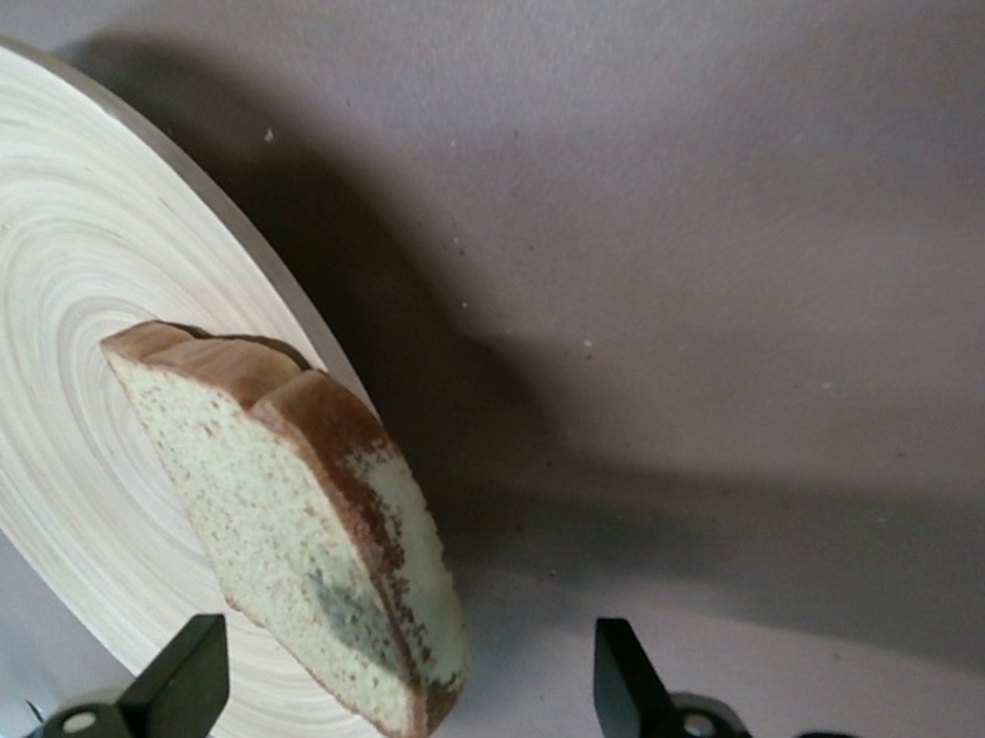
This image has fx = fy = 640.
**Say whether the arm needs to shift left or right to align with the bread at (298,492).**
My answer: left.

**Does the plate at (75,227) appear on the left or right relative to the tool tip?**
For the plate at (75,227), it's left.

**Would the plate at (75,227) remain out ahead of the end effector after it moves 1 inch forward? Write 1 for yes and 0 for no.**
1

